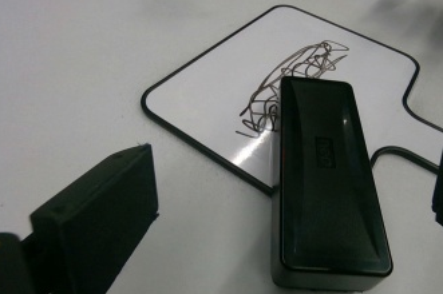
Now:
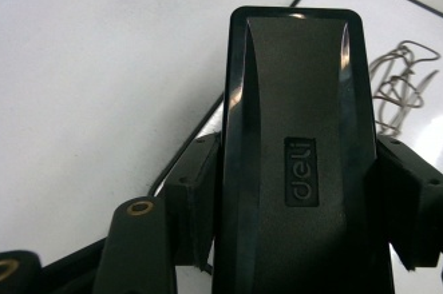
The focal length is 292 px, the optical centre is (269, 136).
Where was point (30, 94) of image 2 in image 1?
[78, 45]
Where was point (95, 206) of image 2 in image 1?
[107, 99]
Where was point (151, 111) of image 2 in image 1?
[156, 59]
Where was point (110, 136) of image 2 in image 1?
[125, 68]
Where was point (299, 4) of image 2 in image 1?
[260, 20]
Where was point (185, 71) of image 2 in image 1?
[181, 43]
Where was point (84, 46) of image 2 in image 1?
[119, 27]
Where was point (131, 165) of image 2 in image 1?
[136, 82]
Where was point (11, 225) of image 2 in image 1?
[48, 103]
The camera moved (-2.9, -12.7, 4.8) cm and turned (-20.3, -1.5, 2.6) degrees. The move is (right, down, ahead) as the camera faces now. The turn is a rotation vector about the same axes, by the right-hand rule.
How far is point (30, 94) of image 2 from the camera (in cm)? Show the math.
In image 1: (78, 45)
Lens distortion: small
Corrected for the turn = (78, 45) rotated by (20.3, 1.5, -2.6) degrees = (46, -74)
Parallax in y = -74 - 94 = -168 px
Pixels from centre = -74 - 136 = -210 px
Depth = (focal length * move down - pixels from centre * move ahead) / parallax = (292 * (-12.7) - (-210) * 4.8) / (-168) = (-3708.4 - (-1008)) / (-168) = -2700.4 / (-168) = 16.1 cm
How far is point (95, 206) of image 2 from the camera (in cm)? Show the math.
In image 1: (107, 99)
Lens distortion: small
Corrected for the turn = (107, 99) rotated by (20.3, 1.5, -2.6) degrees = (95, -6)
Parallax in y = -6 - 206 = -212 px
Pixels from centre = -6 - 136 = -142 px
Depth = (focal length * move down - pixels from centre * move ahead) / parallax = (292 * (-12.7) - (-142) * 4.8) / (-212) = (-3708.4 - (-681.6)) / (-212) = -3026.8 / (-212) = 14.3 cm
